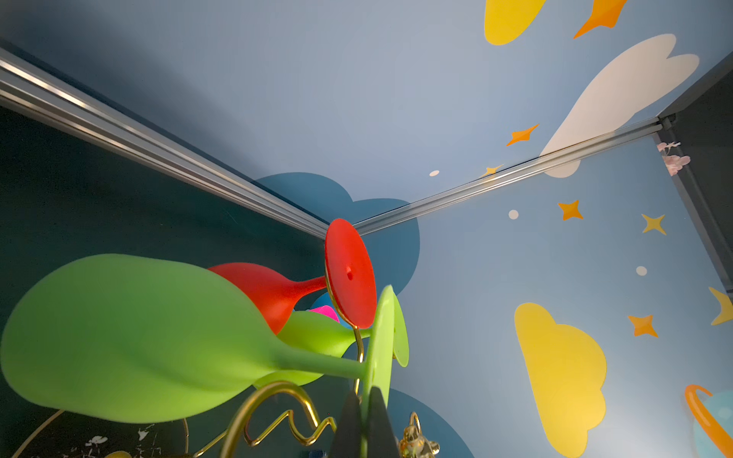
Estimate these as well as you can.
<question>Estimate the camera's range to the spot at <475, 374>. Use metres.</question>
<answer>0.726 m</answer>
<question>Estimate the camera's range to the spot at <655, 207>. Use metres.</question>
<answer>0.628 m</answer>
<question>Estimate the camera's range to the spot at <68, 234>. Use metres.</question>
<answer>0.270 m</answer>
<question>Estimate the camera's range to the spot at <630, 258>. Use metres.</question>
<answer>0.635 m</answer>
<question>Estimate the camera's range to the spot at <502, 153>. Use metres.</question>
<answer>0.624 m</answer>
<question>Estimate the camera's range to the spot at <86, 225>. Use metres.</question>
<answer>0.286 m</answer>
